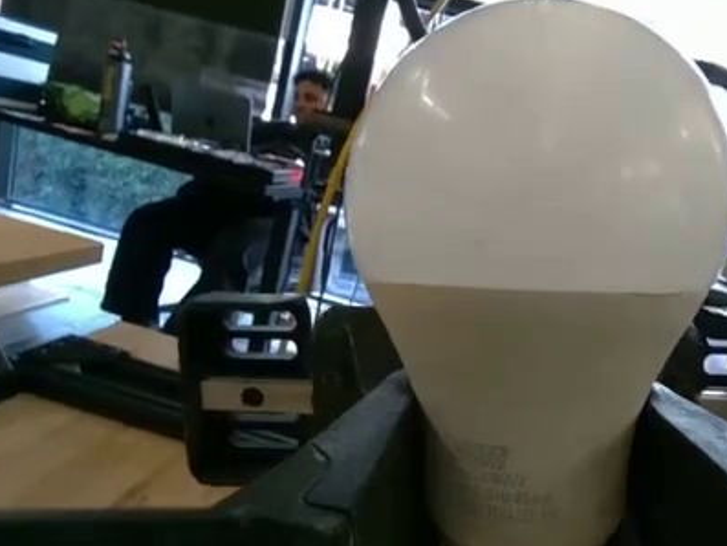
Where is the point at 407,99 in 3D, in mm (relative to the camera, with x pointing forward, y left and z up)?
(76, -6, 22)

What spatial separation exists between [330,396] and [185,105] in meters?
2.396

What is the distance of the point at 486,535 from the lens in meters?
0.085

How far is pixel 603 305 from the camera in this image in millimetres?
68

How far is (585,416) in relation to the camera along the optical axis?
0.076 meters

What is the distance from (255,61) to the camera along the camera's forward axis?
11.517 ft

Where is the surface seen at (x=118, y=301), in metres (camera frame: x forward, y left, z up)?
(2.306, 0.882, -0.107)

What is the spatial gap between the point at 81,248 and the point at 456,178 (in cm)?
72.4

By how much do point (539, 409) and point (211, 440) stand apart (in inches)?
4.98

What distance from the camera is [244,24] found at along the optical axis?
3506 millimetres

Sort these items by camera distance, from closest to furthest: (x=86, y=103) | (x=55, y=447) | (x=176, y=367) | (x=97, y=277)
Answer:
1. (x=55, y=447)
2. (x=176, y=367)
3. (x=86, y=103)
4. (x=97, y=277)

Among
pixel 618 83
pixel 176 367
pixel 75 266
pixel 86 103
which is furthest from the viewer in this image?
pixel 86 103

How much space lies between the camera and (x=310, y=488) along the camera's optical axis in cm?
6.5

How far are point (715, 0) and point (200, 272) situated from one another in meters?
2.499

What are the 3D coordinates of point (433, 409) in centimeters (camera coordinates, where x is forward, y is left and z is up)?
(8.5, -1.0, -2.0)

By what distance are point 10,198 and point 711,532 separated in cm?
435.9

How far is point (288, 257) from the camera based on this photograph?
238.4 cm

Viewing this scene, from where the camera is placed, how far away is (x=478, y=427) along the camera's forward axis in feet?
0.262

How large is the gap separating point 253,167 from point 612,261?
1.924m

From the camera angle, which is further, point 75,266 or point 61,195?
point 61,195

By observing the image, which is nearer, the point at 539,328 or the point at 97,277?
the point at 539,328

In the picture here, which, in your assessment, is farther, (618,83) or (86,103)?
(86,103)

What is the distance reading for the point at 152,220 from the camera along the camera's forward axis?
2340mm
